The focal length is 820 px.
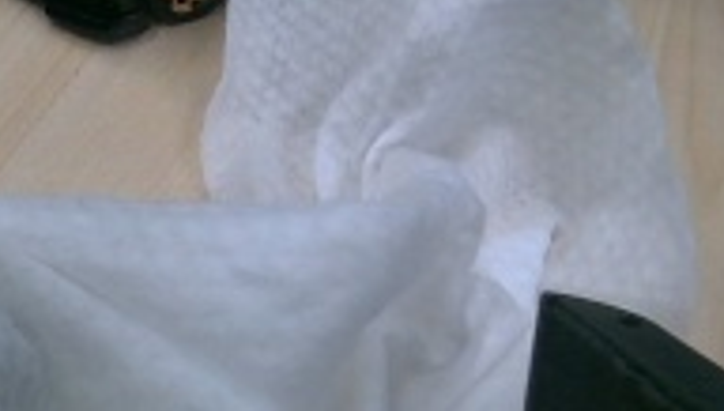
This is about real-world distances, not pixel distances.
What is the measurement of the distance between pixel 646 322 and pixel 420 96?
52 millimetres

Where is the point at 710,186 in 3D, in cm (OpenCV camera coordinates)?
(6.5, -0.3, 17.6)

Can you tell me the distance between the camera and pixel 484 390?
0.384 ft

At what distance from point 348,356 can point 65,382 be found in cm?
3.4

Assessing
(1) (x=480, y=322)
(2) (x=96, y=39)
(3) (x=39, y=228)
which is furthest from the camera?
(2) (x=96, y=39)

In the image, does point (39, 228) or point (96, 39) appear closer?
point (39, 228)

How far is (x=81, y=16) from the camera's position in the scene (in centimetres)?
16.2

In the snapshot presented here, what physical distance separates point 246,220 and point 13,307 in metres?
0.030

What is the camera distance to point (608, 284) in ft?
0.432

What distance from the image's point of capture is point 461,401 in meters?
0.115

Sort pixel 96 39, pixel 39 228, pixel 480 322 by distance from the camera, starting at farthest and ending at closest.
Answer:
pixel 96 39
pixel 480 322
pixel 39 228

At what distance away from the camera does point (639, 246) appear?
0.421 feet

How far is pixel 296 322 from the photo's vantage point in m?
0.095

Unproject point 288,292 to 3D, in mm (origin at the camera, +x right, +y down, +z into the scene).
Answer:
(-9, 10, 96)

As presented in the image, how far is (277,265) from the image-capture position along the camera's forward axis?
0.097m

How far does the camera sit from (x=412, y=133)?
13.3 centimetres

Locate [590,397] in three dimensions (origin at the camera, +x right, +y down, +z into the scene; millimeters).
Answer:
(23, 20, 88)

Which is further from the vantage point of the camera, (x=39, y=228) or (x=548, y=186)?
(x=548, y=186)

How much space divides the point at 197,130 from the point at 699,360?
3.97 inches

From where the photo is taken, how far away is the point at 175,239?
0.096 m
